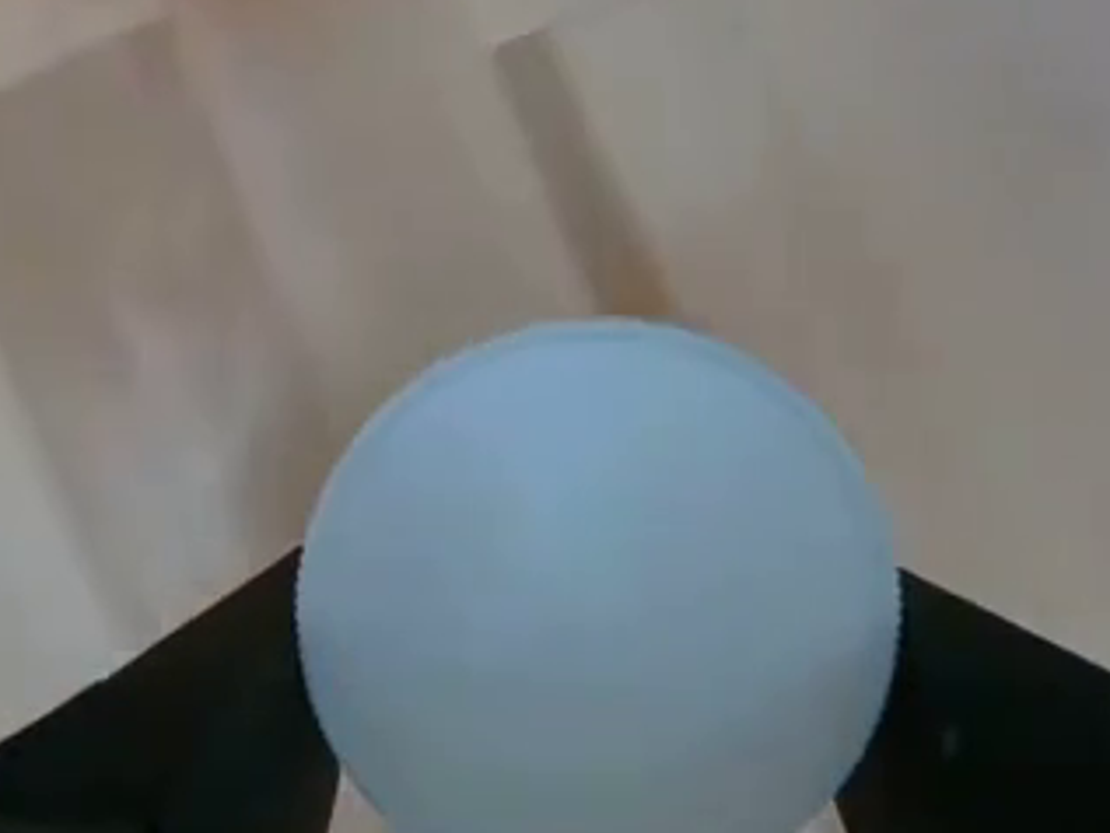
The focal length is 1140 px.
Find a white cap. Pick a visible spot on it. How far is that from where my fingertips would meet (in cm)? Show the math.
Where the fingertips would meet: pixel (585, 593), depth ≈ 11.0 cm
White cap: pixel (600, 596), depth ≈ 8.7 cm
Ahead = object depth − fingertip depth = 8.7 − 11.0 = -2.3 cm
Right of the fingertips ≈ -0.1 cm
Down from the fingertips ≈ -0.4 cm
Straight-line distance = √(ahead² + right² + down²) = √((-2.3)² + (-0.1)² + (-0.4)²) = 2.3 cm
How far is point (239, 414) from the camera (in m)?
0.18
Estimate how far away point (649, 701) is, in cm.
8.7
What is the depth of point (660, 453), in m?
0.09
